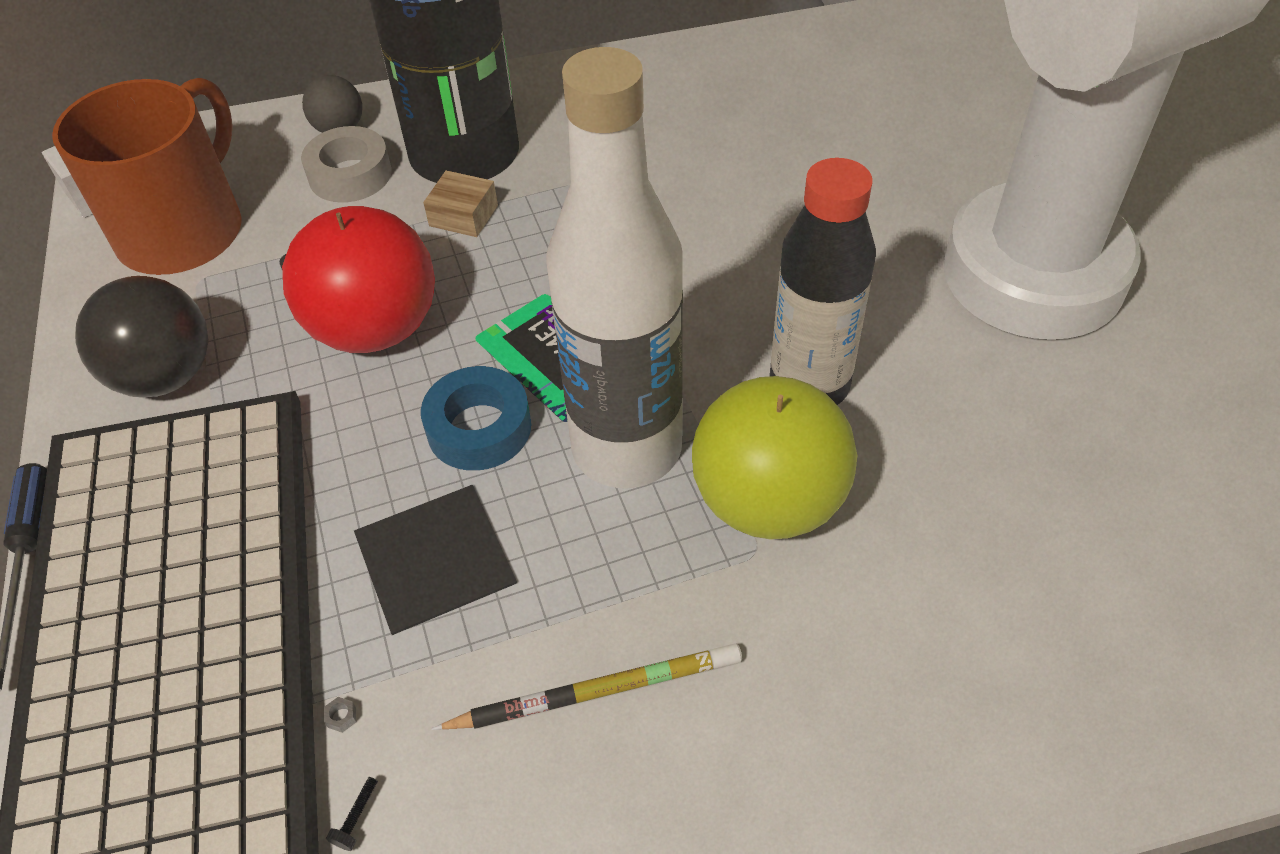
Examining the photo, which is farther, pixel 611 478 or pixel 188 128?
pixel 188 128

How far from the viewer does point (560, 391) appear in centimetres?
61.0

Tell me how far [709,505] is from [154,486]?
0.28 metres

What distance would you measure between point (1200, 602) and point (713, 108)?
0.45 metres

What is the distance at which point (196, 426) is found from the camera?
0.58 m

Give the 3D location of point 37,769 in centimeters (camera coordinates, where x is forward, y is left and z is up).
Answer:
(46.9, 25.9, -14.7)

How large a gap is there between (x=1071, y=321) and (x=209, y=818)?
19.67 inches

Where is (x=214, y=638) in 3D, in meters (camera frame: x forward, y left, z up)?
(0.505, 0.197, -0.098)

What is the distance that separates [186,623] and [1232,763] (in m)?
0.47

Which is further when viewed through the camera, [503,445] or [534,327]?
[534,327]

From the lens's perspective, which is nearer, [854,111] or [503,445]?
[503,445]

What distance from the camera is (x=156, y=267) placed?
67.4cm

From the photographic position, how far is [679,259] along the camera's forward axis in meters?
0.47

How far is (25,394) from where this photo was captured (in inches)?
62.45

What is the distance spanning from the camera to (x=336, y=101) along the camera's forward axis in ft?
2.39

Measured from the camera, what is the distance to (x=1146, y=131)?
0.54 meters

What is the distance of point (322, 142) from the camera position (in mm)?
725
